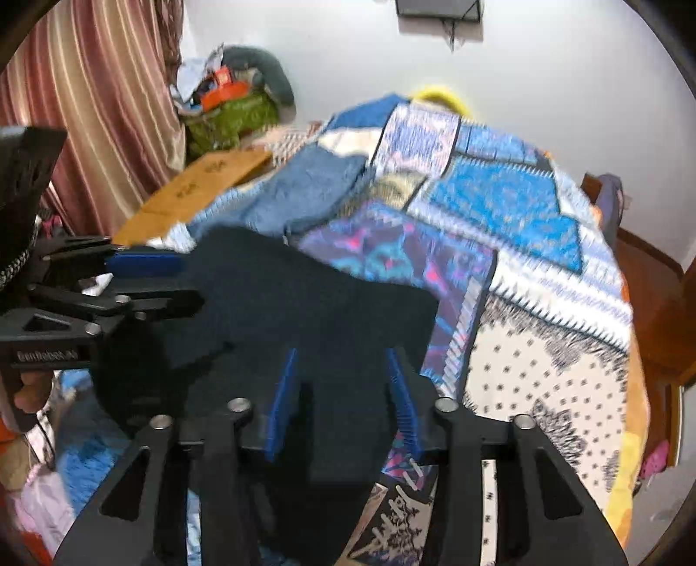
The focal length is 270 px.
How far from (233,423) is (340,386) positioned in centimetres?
9.8

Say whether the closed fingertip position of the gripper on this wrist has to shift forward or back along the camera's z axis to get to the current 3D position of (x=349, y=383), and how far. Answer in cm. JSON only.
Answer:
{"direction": "forward", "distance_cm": 2.8}

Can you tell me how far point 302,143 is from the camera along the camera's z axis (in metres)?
0.872

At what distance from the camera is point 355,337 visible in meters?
0.180

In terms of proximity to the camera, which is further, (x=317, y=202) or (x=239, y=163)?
(x=239, y=163)

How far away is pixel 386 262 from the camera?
0.835 ft

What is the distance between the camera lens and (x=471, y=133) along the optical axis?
0.510m

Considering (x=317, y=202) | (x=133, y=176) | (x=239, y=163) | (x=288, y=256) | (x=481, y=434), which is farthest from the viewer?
(x=133, y=176)

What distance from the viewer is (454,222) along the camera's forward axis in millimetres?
316

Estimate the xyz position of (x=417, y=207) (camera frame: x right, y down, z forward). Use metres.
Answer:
(0.100, -0.107, 0.328)

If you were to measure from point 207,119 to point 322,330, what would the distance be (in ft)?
5.334

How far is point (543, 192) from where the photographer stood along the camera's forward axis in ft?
1.157

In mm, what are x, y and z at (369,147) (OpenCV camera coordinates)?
(65, -319, 544)

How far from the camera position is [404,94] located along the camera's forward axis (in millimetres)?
1127

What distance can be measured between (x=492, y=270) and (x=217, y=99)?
1546 mm

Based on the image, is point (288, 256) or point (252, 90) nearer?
point (288, 256)

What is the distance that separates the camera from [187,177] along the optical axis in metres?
0.731

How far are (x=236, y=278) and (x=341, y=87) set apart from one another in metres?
1.530

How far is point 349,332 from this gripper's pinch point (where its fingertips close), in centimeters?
5.4

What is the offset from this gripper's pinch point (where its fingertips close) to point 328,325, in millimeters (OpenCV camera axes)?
(-9, -12, 57)

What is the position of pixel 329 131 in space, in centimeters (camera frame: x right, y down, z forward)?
(-2.8, -42.2, 62.8)

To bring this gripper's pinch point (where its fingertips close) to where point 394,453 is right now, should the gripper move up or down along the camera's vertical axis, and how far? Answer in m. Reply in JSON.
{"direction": "down", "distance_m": 0.062}

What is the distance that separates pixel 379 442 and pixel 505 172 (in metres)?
0.513

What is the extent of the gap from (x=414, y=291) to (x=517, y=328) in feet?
0.430

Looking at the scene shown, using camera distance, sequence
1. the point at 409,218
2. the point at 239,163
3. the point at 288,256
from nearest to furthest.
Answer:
the point at 288,256 → the point at 409,218 → the point at 239,163

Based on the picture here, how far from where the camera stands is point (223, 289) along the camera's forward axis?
0.209 m

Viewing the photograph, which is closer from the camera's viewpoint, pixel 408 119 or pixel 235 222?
pixel 235 222
